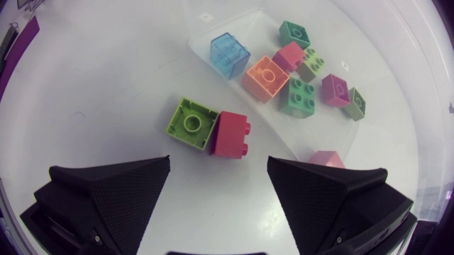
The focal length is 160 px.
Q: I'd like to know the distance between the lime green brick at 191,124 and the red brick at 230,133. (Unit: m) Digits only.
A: 0.032
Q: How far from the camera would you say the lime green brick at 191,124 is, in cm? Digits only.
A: 12.4
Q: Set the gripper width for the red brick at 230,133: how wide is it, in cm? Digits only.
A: 2.0
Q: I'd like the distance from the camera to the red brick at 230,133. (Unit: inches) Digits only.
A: 4.3
